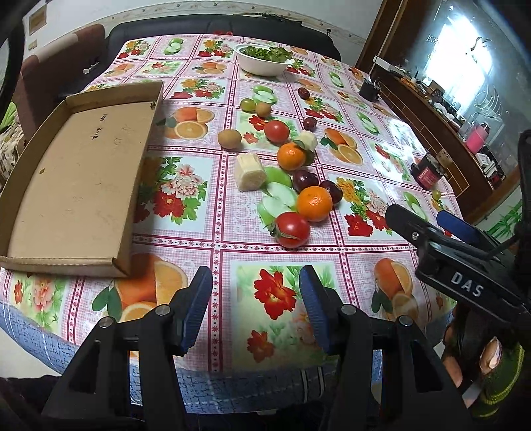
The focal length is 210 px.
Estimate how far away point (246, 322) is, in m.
0.14
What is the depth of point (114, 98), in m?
0.24
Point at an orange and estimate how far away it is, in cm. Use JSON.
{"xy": [314, 201], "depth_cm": 18.6}
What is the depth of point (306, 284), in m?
0.11
